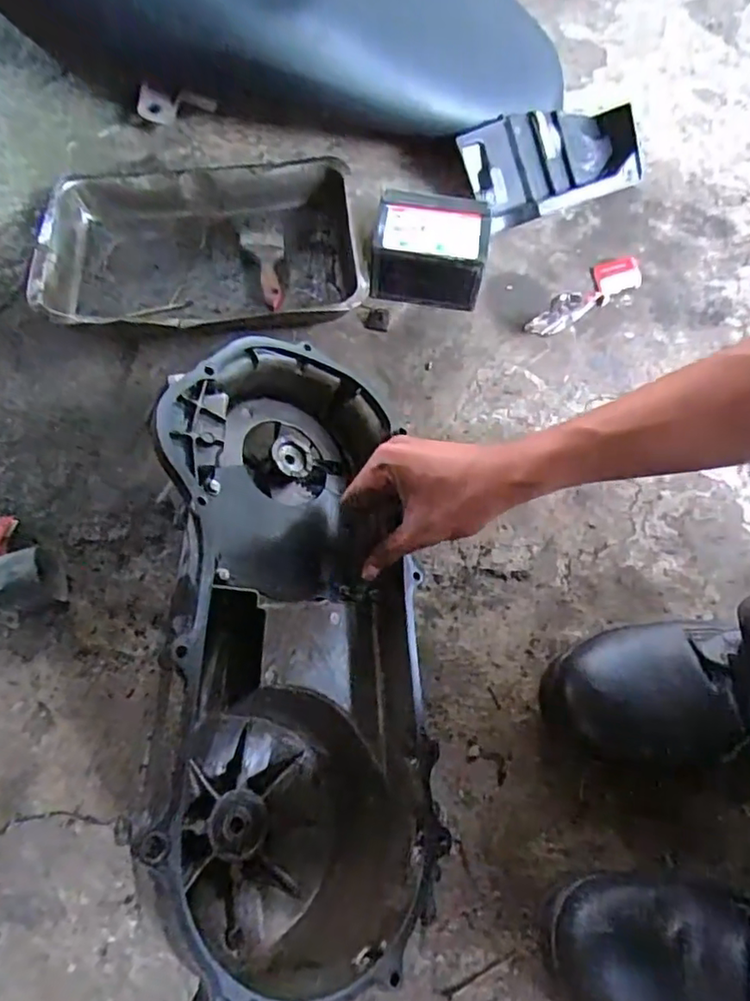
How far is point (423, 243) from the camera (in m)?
0.574
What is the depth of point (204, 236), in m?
0.582
